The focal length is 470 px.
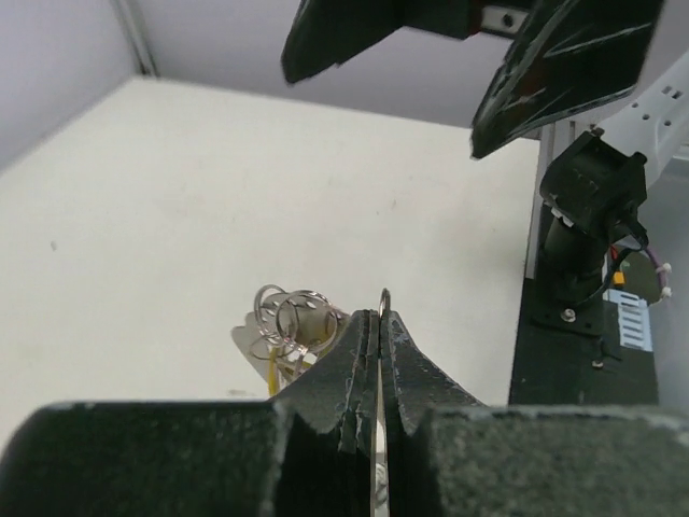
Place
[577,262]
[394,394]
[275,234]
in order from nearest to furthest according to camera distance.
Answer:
[394,394]
[577,262]
[275,234]

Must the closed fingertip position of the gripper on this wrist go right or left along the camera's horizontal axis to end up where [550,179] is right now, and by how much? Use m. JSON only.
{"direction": "right", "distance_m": 0.182}

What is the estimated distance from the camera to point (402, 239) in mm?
540

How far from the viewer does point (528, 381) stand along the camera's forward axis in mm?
412

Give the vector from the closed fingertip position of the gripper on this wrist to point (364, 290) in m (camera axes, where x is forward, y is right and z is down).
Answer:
(0.342, 0.010, 0.014)

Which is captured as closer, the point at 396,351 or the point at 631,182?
the point at 396,351

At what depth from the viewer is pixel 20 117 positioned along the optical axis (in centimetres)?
68.8

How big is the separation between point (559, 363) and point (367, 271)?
21.3 centimetres

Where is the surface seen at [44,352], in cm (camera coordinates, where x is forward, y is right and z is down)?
(46.0, -28.1, 8.9)

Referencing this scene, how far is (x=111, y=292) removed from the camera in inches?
19.95

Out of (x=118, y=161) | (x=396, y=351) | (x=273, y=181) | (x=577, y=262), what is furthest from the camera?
(x=118, y=161)

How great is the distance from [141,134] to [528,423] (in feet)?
2.538

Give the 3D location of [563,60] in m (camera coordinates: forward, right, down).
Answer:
(0.154, 0.075, -0.068)

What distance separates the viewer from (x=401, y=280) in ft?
1.638

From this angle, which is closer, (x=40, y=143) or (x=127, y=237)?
(x=127, y=237)

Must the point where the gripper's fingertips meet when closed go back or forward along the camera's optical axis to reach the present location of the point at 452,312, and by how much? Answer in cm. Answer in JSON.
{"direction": "forward", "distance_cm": 32.0}

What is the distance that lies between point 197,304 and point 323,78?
1.535 feet

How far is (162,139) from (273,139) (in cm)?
16.3

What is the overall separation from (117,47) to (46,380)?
0.613m

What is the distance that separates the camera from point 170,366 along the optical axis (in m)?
0.443

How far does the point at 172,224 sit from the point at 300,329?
17.61 inches

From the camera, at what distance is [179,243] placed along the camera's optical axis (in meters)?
0.551

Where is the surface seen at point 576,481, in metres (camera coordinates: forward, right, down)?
(0.029, 0.015, 0.015)

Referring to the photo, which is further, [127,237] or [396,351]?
[127,237]

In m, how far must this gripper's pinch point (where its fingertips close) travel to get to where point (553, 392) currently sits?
0.327

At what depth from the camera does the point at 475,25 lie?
0.213 m

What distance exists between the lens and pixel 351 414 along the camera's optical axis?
0.234 feet
